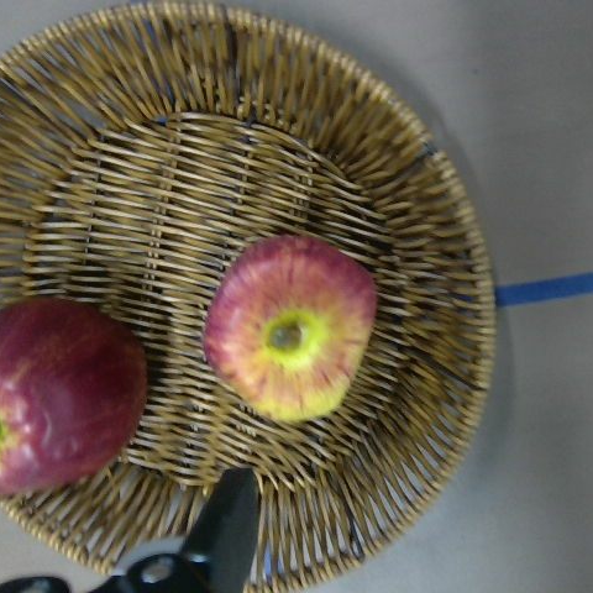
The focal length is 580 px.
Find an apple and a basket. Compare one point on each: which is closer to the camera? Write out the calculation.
Apple: pixel (292, 309), depth ~ 21.9 cm
Basket: pixel (152, 138), depth ~ 26.5 cm
Comparison: 21.9 < 26.5
Closer: apple
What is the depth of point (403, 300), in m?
0.276
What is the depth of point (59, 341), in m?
0.229
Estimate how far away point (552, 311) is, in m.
0.287
